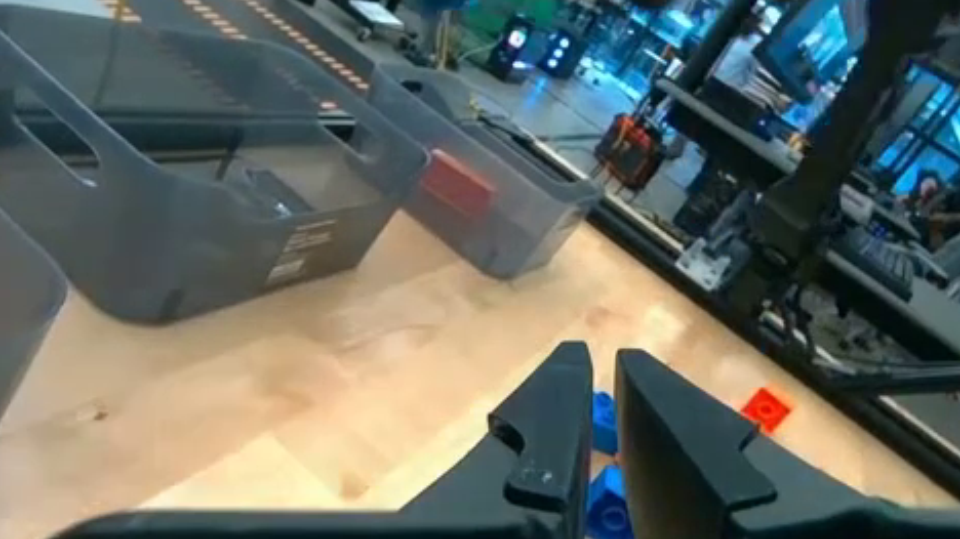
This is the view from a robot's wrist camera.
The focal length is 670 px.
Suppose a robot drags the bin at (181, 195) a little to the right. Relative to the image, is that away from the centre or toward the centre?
Toward the centre

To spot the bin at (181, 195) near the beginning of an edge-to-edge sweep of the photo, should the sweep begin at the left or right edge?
Left

